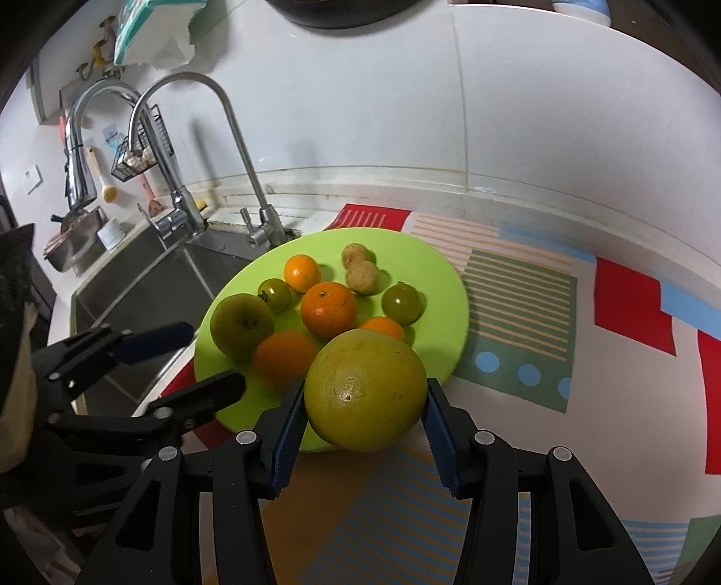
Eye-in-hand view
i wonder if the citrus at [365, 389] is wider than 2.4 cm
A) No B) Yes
B)
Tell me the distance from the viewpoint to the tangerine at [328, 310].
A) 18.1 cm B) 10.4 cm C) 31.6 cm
A)
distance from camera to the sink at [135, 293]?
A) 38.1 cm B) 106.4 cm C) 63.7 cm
A)
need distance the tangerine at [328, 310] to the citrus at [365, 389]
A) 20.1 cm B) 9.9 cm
B)
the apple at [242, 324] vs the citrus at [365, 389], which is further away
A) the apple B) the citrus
A)
